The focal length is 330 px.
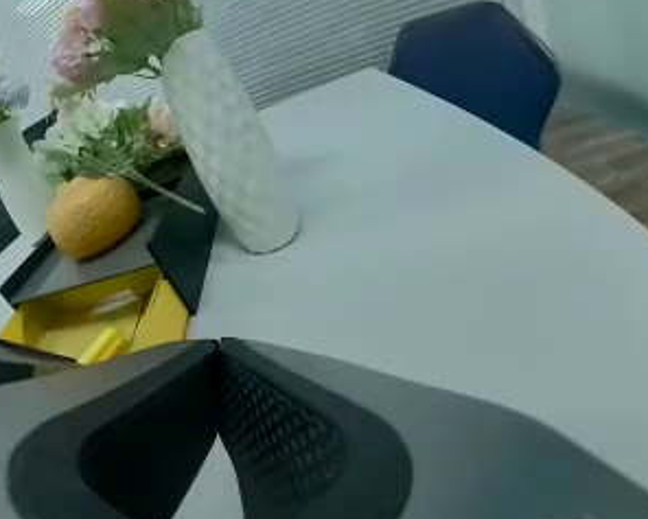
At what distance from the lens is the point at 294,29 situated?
2.874 ft

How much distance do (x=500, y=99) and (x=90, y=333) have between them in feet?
2.930

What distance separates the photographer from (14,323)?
25.0 cm

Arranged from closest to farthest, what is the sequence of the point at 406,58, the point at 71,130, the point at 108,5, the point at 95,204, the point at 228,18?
the point at 108,5
the point at 95,204
the point at 71,130
the point at 406,58
the point at 228,18

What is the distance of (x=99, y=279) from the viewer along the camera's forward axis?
243mm

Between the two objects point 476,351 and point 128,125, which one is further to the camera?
point 128,125

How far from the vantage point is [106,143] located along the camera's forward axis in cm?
33.6

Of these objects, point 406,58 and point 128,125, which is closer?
point 128,125

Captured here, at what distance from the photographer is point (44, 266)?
11.53 inches

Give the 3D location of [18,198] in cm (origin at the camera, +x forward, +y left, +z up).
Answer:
(30.6, 39.0, 6.1)

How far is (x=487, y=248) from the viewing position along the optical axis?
0.246 meters

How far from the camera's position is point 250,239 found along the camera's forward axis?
0.990 ft

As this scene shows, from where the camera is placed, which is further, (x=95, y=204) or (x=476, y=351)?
(x=95, y=204)

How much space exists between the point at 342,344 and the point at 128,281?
194mm

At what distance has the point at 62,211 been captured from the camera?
0.787ft

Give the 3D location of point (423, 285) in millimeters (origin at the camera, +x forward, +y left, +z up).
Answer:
(240, -69, -19)

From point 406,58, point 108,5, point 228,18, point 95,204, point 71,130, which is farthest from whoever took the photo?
point 228,18

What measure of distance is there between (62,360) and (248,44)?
1050 mm

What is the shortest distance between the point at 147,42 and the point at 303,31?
34.55 inches

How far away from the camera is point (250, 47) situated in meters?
0.908

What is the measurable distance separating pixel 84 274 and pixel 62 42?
207 millimetres

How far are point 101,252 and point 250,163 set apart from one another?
6.87 inches

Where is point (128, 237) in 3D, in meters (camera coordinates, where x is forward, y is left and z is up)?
(0.283, 0.186, 0.015)
